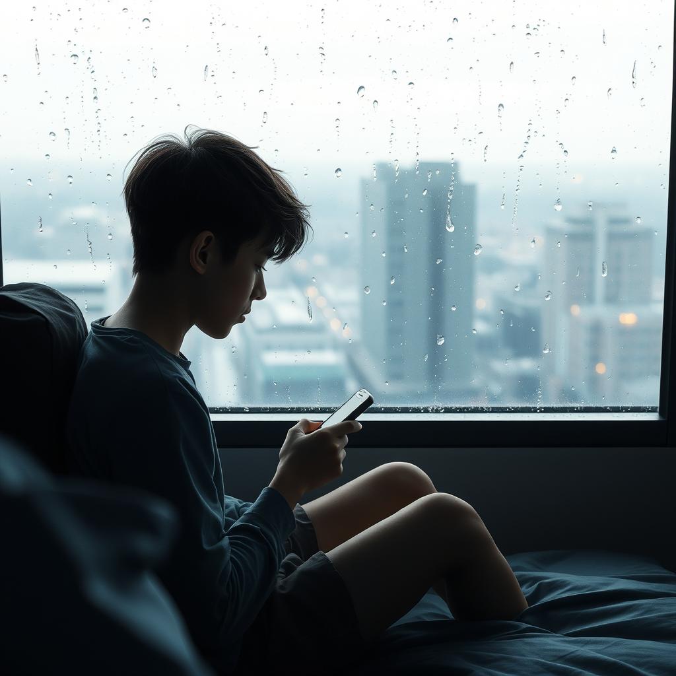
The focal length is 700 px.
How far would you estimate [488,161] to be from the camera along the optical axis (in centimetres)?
144

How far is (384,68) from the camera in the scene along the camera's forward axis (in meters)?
1.41

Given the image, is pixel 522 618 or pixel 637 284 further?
pixel 637 284

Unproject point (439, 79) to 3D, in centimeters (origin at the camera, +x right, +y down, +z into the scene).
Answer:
(20, -52, 142)

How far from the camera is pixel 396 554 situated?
2.97 ft

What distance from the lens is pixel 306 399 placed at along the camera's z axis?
153 centimetres

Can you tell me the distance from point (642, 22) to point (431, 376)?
0.84 meters

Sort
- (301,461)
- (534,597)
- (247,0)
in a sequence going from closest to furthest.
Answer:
(301,461) < (534,597) < (247,0)

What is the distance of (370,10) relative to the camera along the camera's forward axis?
4.59 ft

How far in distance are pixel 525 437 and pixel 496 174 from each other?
55cm

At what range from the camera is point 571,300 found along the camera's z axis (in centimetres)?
150

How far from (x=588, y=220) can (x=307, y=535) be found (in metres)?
0.90

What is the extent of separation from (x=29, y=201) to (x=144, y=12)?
17.8 inches

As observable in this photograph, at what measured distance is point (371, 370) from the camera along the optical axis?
1.53m

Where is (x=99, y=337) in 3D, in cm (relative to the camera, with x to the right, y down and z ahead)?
(-28, 0, 82)

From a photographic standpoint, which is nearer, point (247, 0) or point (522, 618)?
point (522, 618)

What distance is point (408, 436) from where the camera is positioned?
1458mm

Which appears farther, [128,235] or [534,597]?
[128,235]

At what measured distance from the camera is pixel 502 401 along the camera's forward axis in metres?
1.54

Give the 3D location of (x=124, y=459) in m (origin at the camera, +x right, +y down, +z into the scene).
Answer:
(-0.22, 0.13, 0.73)

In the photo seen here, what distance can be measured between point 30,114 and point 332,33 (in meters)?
0.64

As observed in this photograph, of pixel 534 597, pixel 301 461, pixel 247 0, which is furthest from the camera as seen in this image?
pixel 247 0

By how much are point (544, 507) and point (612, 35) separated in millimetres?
980
